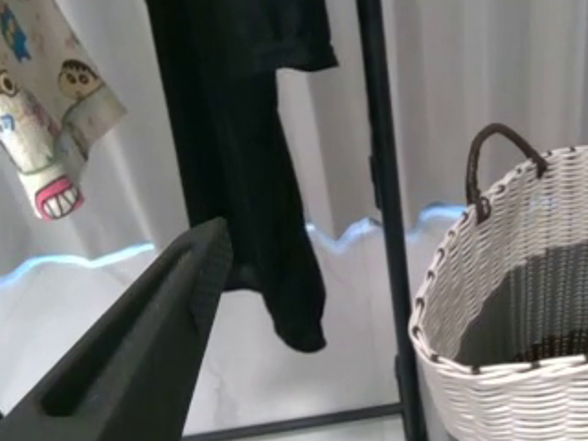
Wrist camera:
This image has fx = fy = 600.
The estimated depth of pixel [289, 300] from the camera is 68.6 cm.
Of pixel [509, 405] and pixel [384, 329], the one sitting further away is pixel [384, 329].
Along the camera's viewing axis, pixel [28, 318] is 135.0 cm out.
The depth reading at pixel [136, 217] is 135.3 cm.
